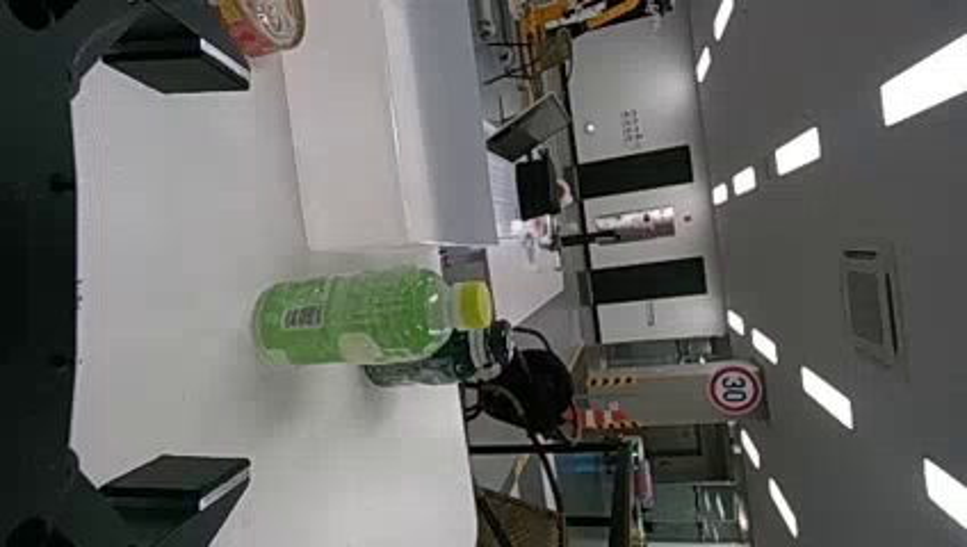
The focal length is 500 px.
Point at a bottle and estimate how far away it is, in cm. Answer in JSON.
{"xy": [370, 317], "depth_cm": 30.0}
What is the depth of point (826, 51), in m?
3.884
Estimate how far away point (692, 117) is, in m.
8.044
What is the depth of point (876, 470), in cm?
385.4
